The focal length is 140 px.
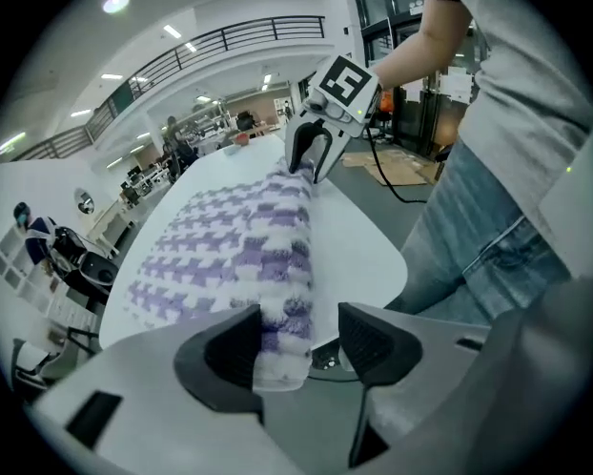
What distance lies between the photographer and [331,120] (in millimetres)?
185

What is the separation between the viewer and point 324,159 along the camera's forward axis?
227mm

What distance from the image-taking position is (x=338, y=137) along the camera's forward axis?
19.9 cm

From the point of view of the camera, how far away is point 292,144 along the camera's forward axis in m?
0.23

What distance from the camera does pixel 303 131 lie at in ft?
0.72
